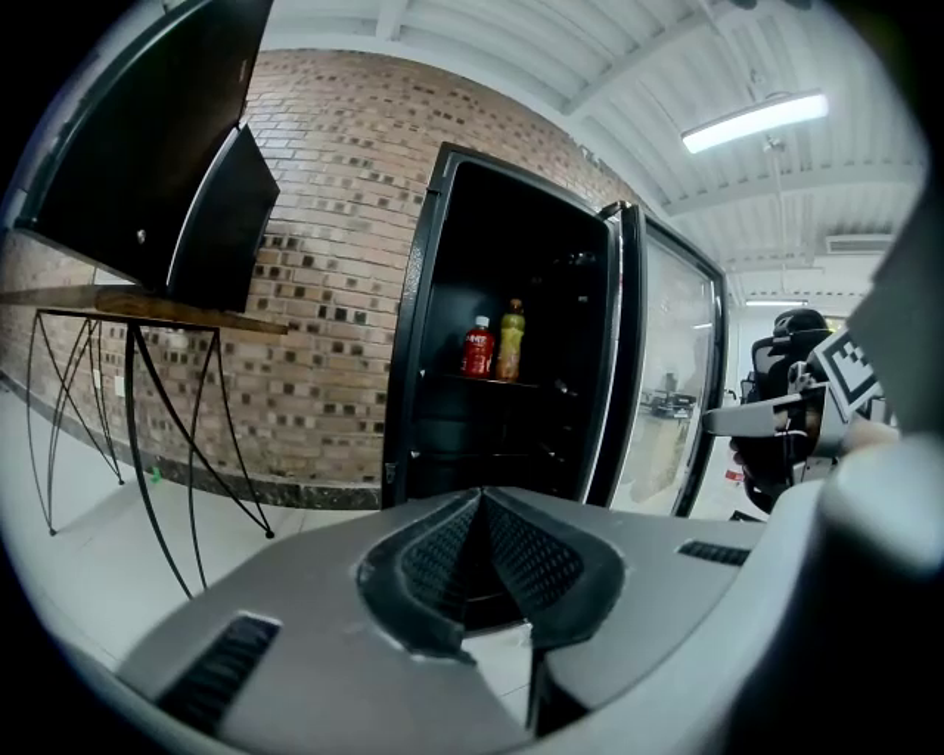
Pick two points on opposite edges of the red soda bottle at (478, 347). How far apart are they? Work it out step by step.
Physical span: about 14.8 cm
Opposite edges: (475, 377), (482, 315)
Span in pixels = sqrt((482 - 475)^2 + (377 - 315)^2) = 62 px
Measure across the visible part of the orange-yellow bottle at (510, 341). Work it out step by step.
Physical span: about 22.8 cm
Opposite edges: (506, 381), (516, 298)
Span in pixels = sqrt((516 - 506)^2 + (381 - 298)^2) = 84 px
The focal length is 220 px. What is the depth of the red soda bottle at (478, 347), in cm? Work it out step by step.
Distance from the camera = focal length * physical span / span in pixels = 220 * 14.8 / 62 = 52.5 cm
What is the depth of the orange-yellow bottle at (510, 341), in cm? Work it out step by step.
Distance from the camera = focal length * physical span / span in pixels = 220 * 22.8 / 84 = 59.7 cm
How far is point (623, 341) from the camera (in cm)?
34.9
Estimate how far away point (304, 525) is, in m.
0.675
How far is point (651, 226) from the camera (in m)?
0.326
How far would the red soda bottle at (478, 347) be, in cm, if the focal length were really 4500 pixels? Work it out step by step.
Distance from the camera = focal length * physical span / span in pixels = 4500 * 14.8 / 62 = 1074.2 cm
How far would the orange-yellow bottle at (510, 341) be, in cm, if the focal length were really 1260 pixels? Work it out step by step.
Distance from the camera = focal length * physical span / span in pixels = 1260 * 22.8 / 84 = 342.0 cm
